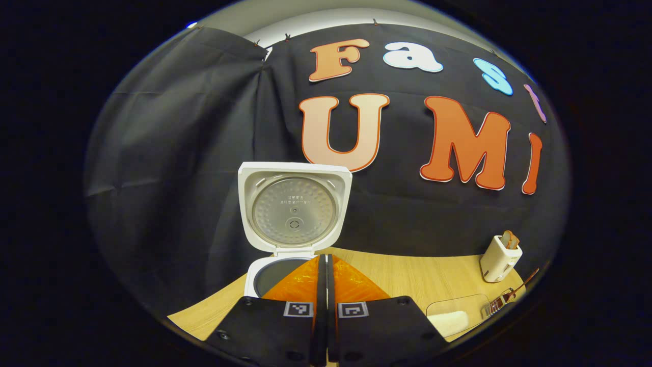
**Question:** Point to the open rice cooker, then give the depth in inches.
**Answer:** (x=285, y=249), 15 in

**Question:** ok so pixel (x=290, y=195) and pixel (x=368, y=85), which one is further away from the camera in this shot
**Answer:** pixel (x=368, y=85)

